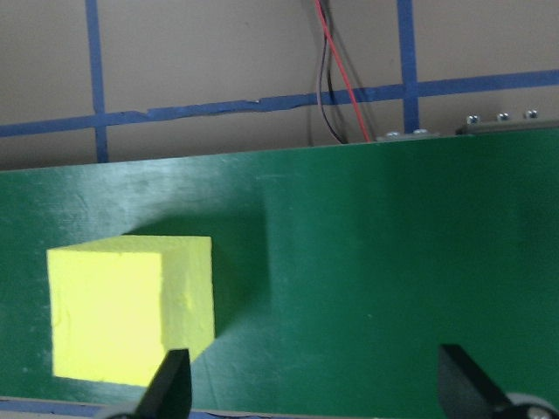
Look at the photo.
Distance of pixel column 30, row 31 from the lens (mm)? 328 mm
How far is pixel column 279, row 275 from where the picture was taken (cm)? 23.0 cm
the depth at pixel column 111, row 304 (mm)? 189 mm
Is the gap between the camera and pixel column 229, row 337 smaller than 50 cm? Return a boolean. true
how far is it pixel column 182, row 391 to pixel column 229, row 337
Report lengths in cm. 10.5 cm
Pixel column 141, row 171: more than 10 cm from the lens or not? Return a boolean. true
